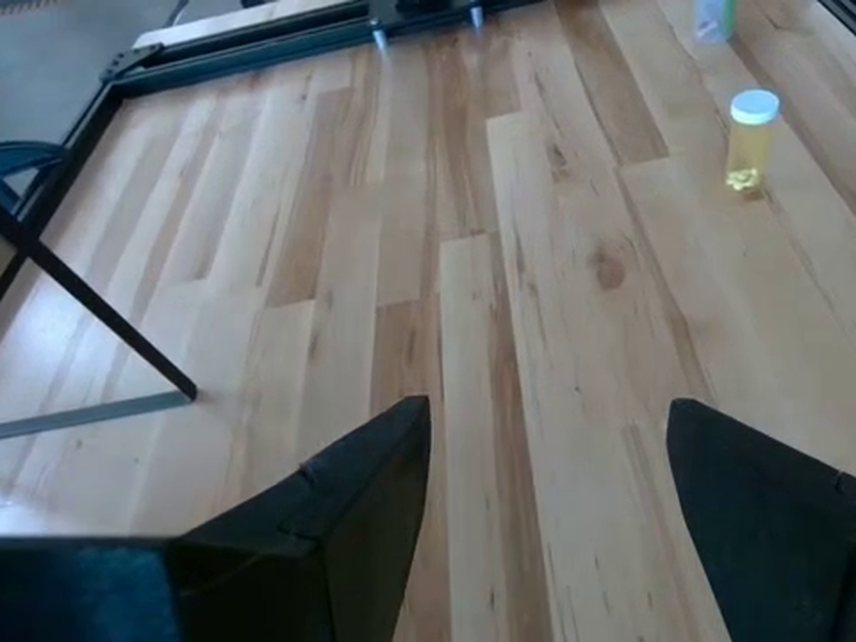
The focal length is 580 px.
Is the separation between the yellow bottle and the tool tip below 0.1 m? Return a boolean.
Answer: False
